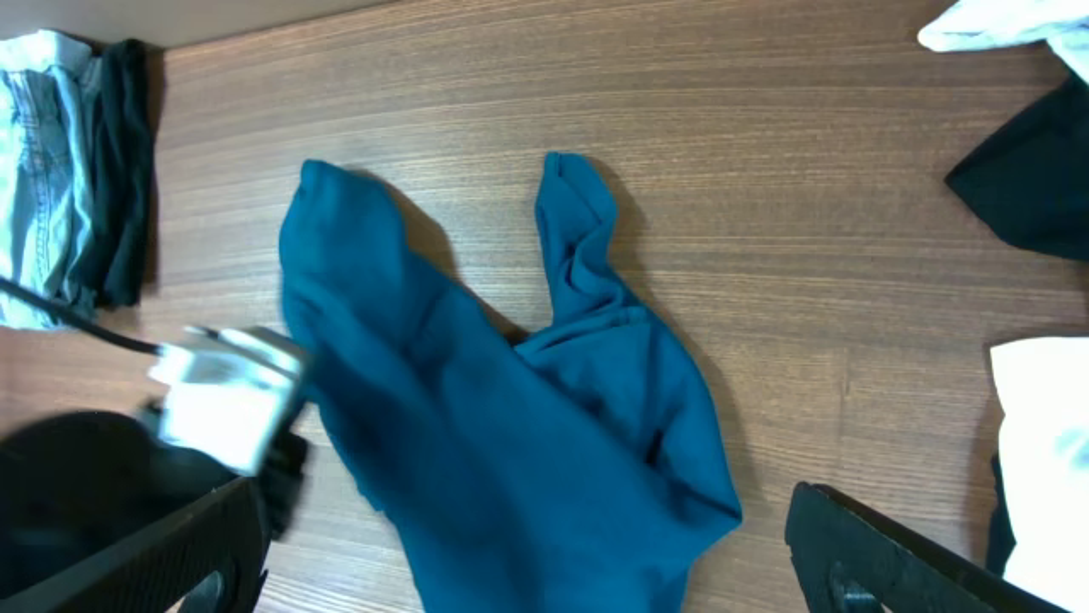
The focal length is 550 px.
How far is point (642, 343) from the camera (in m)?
0.37
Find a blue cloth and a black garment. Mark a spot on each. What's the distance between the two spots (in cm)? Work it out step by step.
Blue cloth: at (531, 452), depth: about 38.5 cm
Black garment: at (111, 271), depth: about 53.4 cm
Offset across the image: about 43.4 cm
Depth offset = 53.4 - 38.5 = 14.9 cm
Total distance = sqrt(offset across the image^2 + depth offset^2) = sqrt(43.4^2 + 14.9^2) = 45.9 cm
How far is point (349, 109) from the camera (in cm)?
48.4
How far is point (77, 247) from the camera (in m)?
0.54
